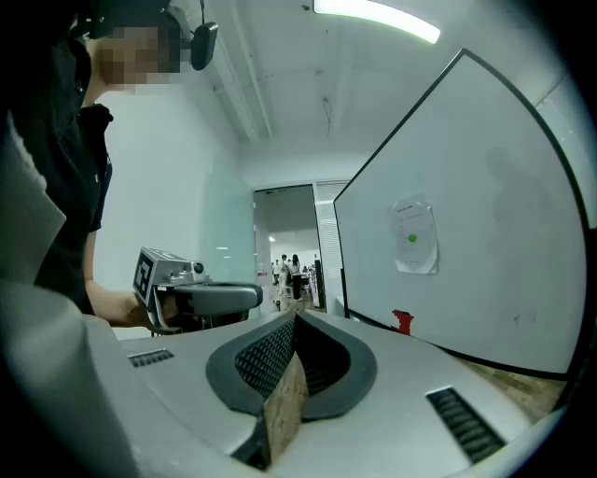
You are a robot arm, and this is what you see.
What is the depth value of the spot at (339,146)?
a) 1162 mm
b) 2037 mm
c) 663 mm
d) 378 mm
b
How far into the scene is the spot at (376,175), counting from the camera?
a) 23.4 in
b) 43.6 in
a
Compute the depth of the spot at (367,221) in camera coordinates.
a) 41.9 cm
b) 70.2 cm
b
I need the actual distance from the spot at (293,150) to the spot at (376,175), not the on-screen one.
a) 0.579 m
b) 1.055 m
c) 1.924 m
c
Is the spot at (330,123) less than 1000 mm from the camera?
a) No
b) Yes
a
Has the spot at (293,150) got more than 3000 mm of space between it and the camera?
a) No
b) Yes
a
